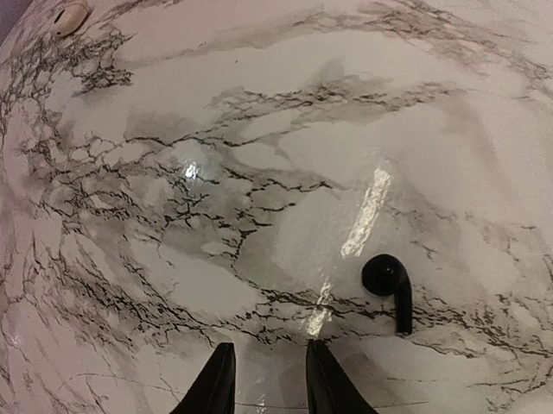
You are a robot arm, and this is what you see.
To blur out the shiny dark earbud at pixel (384, 276) for privacy, which half of the image should I blur, left or right?
Answer:
Right.
To group a napkin with the shiny dark earbud at pixel (384, 276), which side of the photo, left or right, should it be placed on?
Answer:
Right.
